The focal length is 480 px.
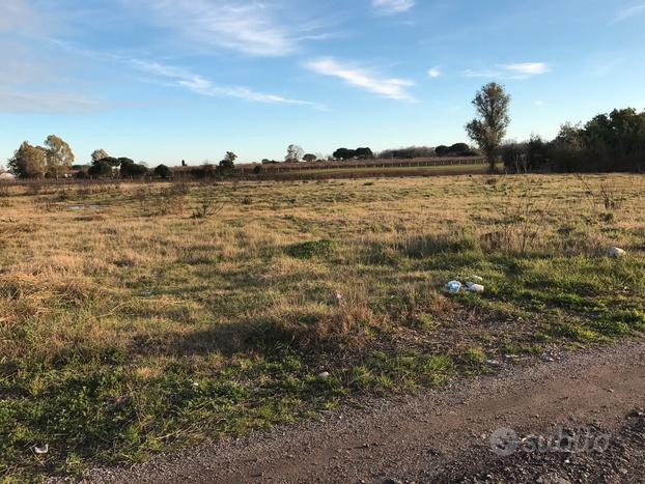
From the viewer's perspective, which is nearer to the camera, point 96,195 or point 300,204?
point 300,204

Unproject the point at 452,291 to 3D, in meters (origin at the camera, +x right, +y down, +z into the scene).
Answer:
(1.96, 0.75, 7.30)

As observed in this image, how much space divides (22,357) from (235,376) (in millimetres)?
2468

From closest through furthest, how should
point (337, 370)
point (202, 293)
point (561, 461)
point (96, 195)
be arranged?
1. point (561, 461)
2. point (337, 370)
3. point (202, 293)
4. point (96, 195)

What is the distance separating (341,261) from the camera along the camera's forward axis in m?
10.7

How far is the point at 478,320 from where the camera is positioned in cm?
618

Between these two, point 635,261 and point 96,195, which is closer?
point 635,261

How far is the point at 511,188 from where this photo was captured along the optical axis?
32.0 meters

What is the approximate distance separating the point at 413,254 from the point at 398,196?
19838mm

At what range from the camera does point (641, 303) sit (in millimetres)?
6562

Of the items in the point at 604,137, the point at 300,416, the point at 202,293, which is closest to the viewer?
the point at 300,416

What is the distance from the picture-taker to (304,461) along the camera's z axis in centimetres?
334

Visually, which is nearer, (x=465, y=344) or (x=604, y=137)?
(x=465, y=344)

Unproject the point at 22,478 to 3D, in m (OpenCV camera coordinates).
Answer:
(-2.02, 1.59, 3.26)

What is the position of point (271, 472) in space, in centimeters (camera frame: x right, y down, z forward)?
(-34, 154, 324)

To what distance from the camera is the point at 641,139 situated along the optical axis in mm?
55156

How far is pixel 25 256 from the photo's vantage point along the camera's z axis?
493 inches

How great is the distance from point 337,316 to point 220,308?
2255mm

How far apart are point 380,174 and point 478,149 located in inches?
686

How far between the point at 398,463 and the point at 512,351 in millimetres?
2399

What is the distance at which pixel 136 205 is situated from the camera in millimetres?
28984

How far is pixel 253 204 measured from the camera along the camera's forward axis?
28.0 metres

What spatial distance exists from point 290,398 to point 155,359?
5.86 ft
